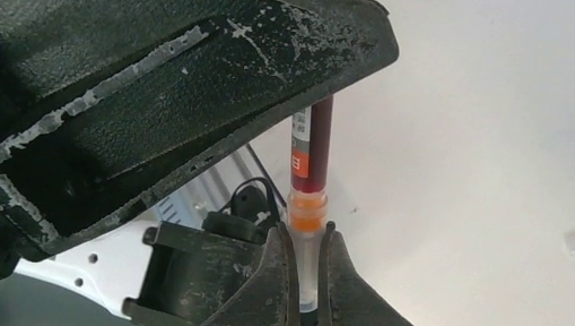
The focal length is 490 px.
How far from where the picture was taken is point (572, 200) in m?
0.330

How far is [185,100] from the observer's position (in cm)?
10.2

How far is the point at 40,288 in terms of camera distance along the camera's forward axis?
604 millimetres

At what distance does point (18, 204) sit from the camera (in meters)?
0.093

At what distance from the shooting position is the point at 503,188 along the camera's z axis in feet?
1.173

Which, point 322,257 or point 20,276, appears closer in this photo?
point 322,257

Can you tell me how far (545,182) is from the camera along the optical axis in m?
0.343

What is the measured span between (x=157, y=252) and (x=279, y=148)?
0.196m

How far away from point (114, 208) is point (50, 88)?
26 mm

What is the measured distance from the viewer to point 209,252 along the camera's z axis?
30.6 cm

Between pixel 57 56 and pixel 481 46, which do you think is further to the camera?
pixel 481 46

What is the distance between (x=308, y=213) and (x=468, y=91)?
1.018 feet

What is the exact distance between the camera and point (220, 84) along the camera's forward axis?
0.101 m

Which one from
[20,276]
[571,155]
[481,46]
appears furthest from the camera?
[20,276]

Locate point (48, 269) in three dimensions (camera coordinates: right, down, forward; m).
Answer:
(-0.157, 0.070, 0.325)

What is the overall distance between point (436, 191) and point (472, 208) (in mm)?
32

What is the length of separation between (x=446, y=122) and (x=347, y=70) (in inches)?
12.49

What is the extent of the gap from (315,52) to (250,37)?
14mm

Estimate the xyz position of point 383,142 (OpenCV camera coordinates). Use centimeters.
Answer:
(8.4, -1.8, 42.2)

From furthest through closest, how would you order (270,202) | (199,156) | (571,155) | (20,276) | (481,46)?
(20,276), (270,202), (481,46), (571,155), (199,156)

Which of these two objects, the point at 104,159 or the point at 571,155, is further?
the point at 571,155

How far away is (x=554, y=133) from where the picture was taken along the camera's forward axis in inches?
13.78

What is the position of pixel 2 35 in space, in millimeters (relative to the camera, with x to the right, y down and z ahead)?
(-51, -23, 91)
